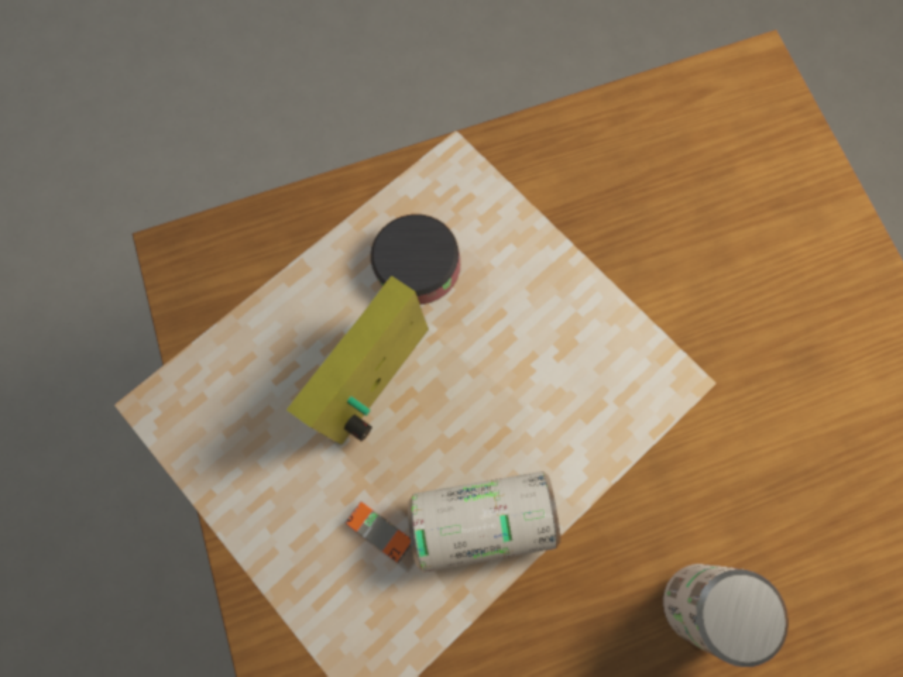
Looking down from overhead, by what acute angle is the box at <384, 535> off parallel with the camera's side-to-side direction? 37°
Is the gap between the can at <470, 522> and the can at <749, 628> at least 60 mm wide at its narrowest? yes
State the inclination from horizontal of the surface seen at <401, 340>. 90°
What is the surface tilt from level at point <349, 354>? 0°
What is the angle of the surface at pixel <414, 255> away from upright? 90°
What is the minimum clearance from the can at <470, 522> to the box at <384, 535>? 5 mm
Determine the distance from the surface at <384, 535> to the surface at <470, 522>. 97 mm
